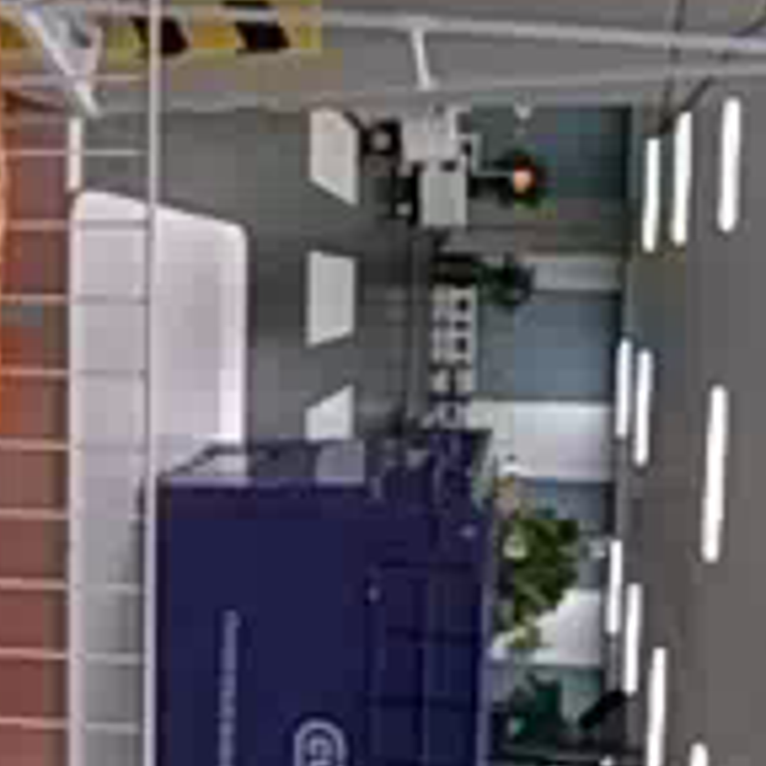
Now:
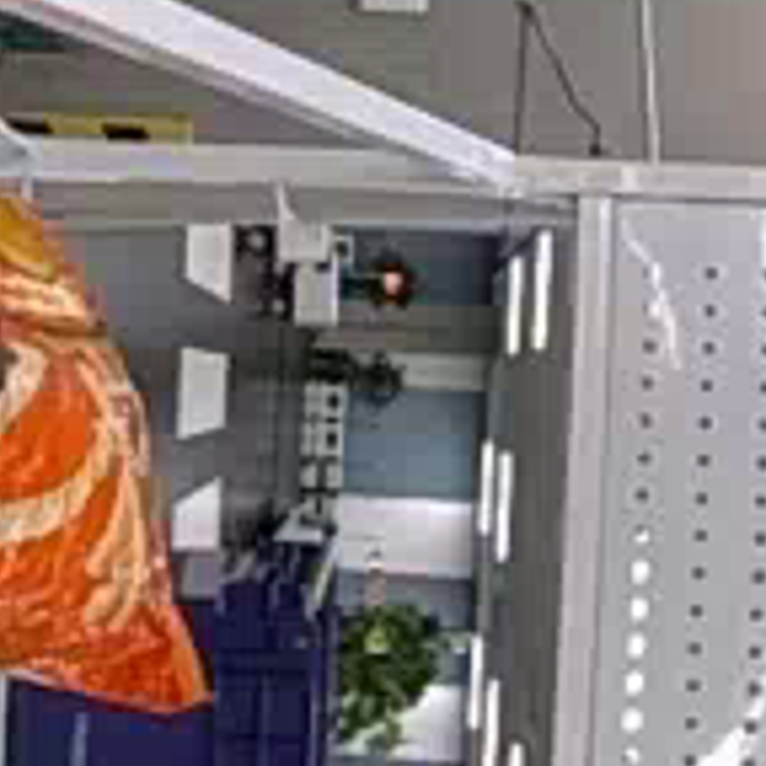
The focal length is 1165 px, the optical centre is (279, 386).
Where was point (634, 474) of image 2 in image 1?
out of view
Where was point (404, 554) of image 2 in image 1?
[538, 458]
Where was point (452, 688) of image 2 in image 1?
[591, 592]
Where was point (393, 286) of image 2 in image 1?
[522, 184]
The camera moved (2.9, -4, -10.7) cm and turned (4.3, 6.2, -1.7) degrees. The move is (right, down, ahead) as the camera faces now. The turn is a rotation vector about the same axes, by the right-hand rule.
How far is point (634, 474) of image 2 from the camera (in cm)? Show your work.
In image 1: out of view, so can't triangulate
Depth by eye ≈ 49.5 cm
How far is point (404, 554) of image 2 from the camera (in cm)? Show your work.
In image 1: (538, 458)
Lens distortion: small
With the camera's turn undone = (538, 458) rotated by (-4.3, -6.2, 1.7) degrees = (406, 550)
Parallax in y = 550 − 554 = -4 px, too small to triangulate
Depth by eye ≈ 778.5 cm
